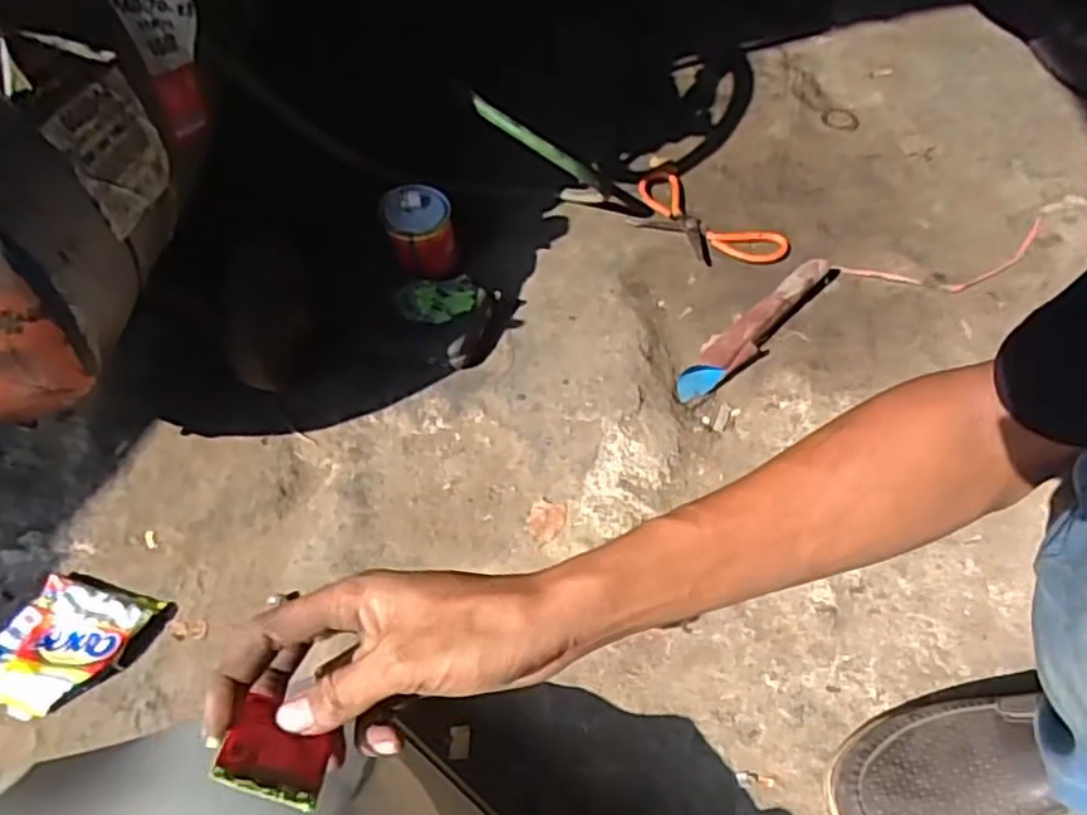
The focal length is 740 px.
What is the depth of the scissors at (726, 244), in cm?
90.1
